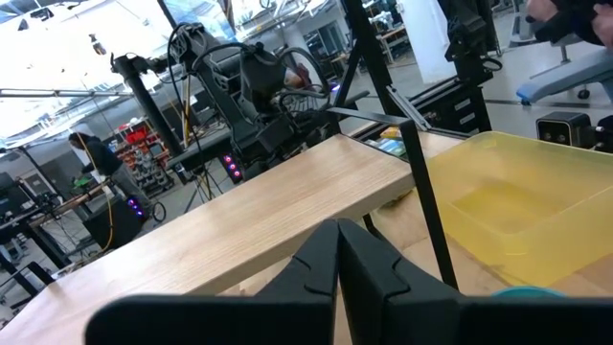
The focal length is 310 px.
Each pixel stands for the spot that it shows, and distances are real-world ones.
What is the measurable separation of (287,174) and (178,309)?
0.979ft

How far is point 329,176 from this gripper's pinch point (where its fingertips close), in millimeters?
170

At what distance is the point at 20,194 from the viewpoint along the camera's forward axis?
8.538 feet

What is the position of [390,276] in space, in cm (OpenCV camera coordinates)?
(1.7, 2.1, 6.5)

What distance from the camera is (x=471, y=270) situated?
304 mm

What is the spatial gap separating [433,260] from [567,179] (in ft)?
0.495

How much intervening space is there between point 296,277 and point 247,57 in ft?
1.469

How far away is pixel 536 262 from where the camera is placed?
10.09 inches

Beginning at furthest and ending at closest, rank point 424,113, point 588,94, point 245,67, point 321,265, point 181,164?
point 588,94, point 181,164, point 424,113, point 245,67, point 321,265

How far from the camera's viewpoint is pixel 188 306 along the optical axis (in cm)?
3.4

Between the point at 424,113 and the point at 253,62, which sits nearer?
the point at 253,62

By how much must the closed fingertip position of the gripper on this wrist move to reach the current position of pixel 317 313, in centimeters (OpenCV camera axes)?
(-0.9, -0.4, -7.5)

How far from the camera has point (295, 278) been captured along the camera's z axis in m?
0.064

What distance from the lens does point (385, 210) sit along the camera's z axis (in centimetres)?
45.3

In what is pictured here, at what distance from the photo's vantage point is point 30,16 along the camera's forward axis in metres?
3.358

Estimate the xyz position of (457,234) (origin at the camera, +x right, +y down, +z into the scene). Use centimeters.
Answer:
(16.2, 6.5, 33.9)

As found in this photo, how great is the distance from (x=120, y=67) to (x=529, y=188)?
116.0 cm

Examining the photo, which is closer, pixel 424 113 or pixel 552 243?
pixel 552 243

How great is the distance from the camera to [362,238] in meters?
0.087

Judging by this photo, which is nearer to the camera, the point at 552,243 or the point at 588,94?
the point at 552,243

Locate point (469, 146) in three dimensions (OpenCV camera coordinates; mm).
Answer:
(205, -37, 394)

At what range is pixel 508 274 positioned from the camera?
27.9cm

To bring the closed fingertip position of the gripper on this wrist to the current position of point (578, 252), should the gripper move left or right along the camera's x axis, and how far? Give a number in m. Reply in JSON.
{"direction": "right", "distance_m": 0.215}

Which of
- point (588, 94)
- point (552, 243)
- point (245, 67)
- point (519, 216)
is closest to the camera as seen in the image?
point (552, 243)

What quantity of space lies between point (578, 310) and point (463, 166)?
0.405 metres

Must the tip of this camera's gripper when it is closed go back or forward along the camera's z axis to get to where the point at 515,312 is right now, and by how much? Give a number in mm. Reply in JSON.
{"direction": "back", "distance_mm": 74}

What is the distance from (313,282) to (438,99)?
803mm
